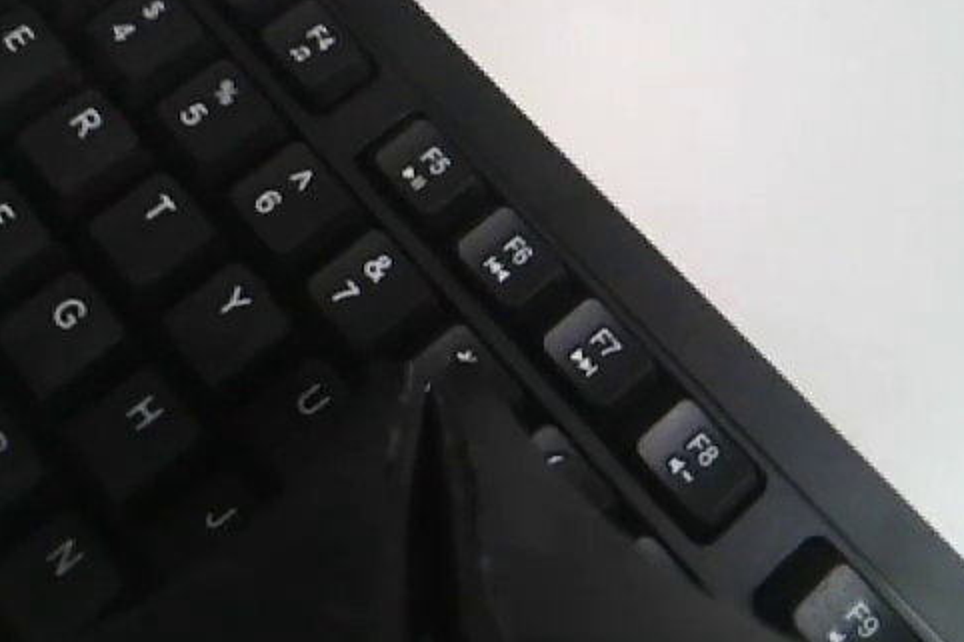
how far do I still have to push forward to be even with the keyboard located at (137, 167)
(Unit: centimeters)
4.5 centimeters more.
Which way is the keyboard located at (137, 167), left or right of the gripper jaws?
Going by the photo, left.
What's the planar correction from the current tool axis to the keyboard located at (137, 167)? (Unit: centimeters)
The gripper should go 4.4 centimeters left and 2.6 centimeters up.
